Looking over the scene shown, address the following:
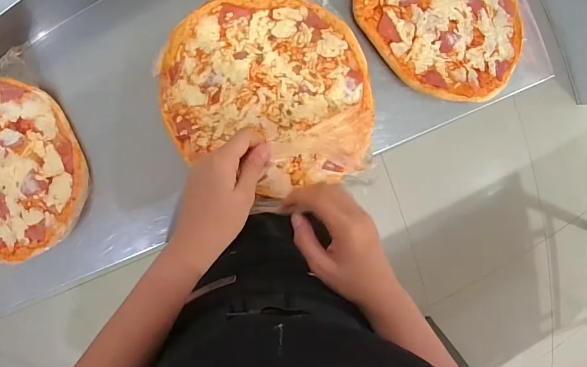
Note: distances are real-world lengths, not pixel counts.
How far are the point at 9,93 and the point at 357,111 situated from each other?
0.420 m

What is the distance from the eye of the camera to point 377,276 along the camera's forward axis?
1.074 feet

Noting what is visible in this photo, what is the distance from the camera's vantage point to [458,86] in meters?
0.450

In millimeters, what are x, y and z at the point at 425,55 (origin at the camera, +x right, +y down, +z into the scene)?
(167, -156, 453)

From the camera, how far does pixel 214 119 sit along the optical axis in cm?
43.4

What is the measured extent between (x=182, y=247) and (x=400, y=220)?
3.730 ft

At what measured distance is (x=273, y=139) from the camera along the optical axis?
1.430 feet

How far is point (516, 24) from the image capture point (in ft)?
1.527

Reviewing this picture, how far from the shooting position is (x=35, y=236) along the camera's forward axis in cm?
42.3

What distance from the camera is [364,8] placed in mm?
437

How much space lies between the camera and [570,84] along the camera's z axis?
1357mm

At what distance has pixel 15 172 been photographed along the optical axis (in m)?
0.417

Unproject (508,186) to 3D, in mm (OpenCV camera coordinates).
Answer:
(848, -3, 1387)

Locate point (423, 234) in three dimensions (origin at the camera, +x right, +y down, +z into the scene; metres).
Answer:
(0.475, 0.174, 1.370)
